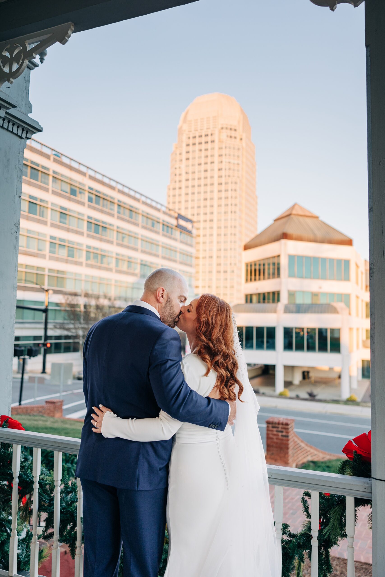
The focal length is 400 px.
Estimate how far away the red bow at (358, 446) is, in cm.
139.4
